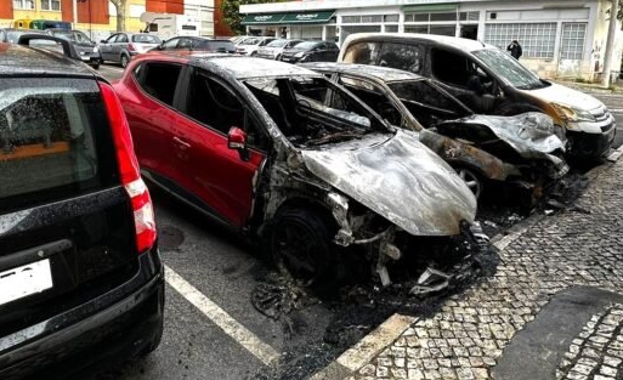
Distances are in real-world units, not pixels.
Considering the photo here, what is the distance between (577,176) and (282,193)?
523 centimetres

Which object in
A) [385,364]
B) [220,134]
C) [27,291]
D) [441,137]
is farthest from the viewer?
[441,137]

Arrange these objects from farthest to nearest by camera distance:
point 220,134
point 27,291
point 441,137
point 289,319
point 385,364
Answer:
point 441,137 > point 220,134 > point 289,319 > point 385,364 > point 27,291

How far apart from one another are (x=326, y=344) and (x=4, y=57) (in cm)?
236

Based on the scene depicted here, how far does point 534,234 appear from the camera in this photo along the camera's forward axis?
515 cm

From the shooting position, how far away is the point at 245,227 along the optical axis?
414 cm

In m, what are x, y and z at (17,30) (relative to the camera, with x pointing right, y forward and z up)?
(-10.14, 17.79, 5.49)

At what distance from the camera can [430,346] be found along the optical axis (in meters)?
3.16

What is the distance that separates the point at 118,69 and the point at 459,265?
19568 millimetres

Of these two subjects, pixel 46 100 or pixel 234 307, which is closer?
pixel 46 100

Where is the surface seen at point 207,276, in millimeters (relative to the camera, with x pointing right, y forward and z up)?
(-802, 4046, -659)

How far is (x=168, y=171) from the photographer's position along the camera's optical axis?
190 inches

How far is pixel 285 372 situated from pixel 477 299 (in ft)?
5.01

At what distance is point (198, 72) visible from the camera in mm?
4676

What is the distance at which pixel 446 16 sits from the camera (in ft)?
92.3

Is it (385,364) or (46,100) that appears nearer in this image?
(46,100)

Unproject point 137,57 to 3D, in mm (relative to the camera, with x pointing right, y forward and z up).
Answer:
(-1849, 5551, 1409)

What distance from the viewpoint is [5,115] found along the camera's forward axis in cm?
204

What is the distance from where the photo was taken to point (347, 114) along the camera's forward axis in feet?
17.2

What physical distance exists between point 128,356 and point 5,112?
46.2 inches

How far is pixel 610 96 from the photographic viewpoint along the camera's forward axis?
18.2 metres

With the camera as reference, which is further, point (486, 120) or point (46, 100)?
point (486, 120)

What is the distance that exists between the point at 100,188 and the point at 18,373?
779 mm
